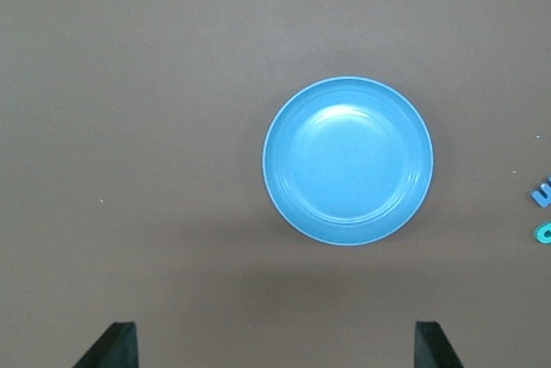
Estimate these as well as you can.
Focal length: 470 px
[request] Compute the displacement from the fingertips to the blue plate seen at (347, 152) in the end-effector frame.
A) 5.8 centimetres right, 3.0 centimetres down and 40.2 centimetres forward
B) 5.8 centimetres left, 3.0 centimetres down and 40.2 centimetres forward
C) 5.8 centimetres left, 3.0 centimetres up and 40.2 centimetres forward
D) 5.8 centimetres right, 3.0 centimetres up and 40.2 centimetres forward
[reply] D
